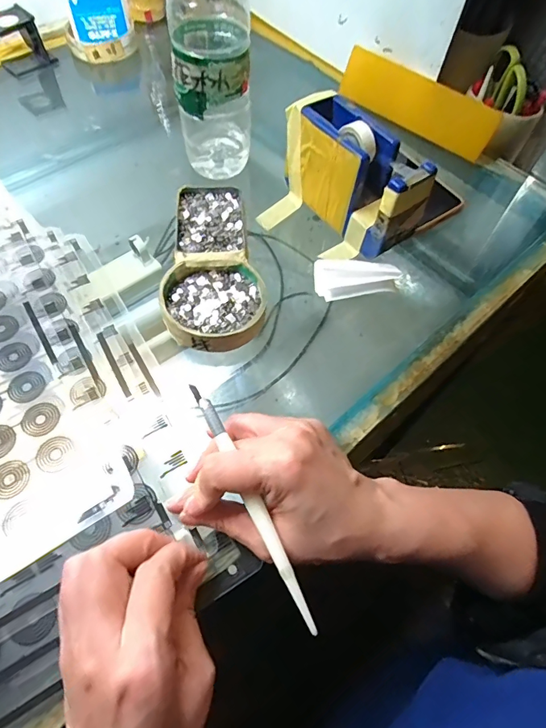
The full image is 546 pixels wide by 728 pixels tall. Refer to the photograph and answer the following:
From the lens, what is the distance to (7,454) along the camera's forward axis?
282mm

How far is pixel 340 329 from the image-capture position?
0.55 m

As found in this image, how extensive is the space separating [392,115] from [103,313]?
15.87 inches

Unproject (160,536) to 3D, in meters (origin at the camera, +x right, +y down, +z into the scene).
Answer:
(-0.061, 0.094, 0.234)

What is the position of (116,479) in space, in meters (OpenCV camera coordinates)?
(-0.100, 0.074, 0.275)

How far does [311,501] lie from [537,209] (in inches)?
16.87

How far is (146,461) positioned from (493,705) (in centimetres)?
23.3

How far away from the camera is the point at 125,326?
1.114ft

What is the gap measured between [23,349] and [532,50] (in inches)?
24.69

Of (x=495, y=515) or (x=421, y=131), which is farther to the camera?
(x=421, y=131)

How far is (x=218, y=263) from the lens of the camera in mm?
354

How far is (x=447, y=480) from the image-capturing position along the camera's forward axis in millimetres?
1120

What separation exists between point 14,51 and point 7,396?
19.84 inches

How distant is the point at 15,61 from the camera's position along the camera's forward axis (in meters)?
0.52

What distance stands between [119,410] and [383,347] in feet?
1.20

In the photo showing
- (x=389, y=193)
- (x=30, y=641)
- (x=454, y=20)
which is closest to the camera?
(x=30, y=641)

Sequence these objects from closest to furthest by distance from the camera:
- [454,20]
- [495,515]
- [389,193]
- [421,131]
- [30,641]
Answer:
[30,641], [495,515], [389,193], [454,20], [421,131]

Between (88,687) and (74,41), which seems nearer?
(88,687)

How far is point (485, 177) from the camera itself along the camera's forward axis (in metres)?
0.49

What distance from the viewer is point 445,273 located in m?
0.62

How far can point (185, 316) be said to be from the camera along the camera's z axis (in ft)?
1.10

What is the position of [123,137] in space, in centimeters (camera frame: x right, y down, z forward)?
(-23.6, -35.9, 68.2)

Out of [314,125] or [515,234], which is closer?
[314,125]
